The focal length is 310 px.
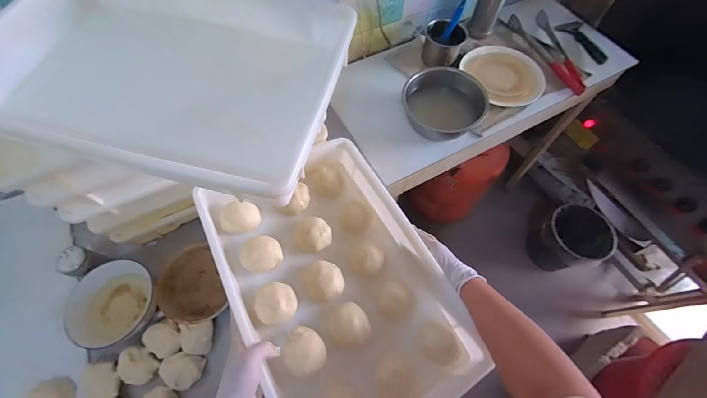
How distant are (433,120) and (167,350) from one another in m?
0.774

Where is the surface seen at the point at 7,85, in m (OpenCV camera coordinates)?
(-0.493, -0.161, 0.445)

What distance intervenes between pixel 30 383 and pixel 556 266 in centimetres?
174.1

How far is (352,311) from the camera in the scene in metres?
0.486

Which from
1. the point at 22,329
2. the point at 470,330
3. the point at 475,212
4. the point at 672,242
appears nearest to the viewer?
the point at 470,330

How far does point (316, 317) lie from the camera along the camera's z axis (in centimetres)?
49.1

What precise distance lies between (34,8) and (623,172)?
1.739 meters

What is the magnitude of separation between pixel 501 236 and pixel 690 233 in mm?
646

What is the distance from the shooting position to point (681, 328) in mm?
1009

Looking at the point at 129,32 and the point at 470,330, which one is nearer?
the point at 470,330

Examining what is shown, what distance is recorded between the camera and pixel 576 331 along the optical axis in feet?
4.649

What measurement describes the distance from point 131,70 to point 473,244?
147.5 cm

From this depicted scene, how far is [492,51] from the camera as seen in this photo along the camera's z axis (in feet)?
3.018

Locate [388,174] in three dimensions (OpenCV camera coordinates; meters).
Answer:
(0.097, -0.067, 0.871)

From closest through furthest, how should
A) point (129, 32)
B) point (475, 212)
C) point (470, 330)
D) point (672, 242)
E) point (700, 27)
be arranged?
point (470, 330), point (129, 32), point (700, 27), point (672, 242), point (475, 212)

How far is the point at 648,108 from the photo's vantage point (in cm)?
111.9

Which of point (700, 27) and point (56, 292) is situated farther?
point (700, 27)

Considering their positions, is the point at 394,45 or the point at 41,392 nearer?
the point at 41,392

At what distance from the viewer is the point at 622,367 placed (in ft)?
3.305

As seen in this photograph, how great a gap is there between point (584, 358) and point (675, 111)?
3.040ft

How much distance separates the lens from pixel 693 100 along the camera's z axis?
99.8 cm

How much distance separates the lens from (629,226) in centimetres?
137.5

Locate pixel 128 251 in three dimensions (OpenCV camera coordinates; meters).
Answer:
(-0.477, 0.110, 0.662)
